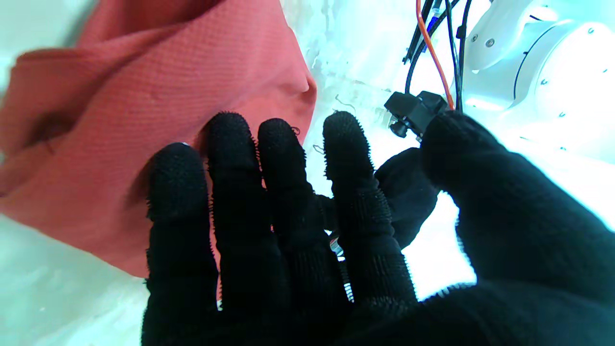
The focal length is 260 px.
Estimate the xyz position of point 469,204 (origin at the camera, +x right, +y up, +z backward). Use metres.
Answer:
(0.041, -0.008, -0.066)

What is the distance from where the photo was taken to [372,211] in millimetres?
102

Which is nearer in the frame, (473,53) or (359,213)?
(359,213)

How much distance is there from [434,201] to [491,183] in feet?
0.66

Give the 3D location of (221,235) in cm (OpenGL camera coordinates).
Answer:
(-2.9, -2.1, -8.8)

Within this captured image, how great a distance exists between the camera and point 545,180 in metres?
0.06

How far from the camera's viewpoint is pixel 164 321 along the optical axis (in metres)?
0.07

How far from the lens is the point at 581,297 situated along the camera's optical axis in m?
0.05

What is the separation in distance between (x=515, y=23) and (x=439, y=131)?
20.9cm

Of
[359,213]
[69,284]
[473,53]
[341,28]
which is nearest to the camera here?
[359,213]

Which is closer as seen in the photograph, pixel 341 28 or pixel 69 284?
pixel 69 284

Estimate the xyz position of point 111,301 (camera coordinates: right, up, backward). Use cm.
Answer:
(-13.8, -9.0, -18.2)

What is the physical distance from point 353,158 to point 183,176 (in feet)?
0.21

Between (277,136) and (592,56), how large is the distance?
253 millimetres

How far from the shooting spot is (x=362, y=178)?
10.6 centimetres

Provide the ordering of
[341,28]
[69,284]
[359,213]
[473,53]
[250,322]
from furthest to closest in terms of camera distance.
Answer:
1. [341,28]
2. [473,53]
3. [69,284]
4. [359,213]
5. [250,322]

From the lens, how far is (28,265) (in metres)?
0.12

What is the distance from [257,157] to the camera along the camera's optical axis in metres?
0.10

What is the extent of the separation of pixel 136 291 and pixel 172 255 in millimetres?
162

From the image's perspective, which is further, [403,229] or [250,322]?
[403,229]

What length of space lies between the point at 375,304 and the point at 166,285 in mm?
65

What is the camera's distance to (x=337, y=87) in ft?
1.35

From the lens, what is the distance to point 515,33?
0.685 feet
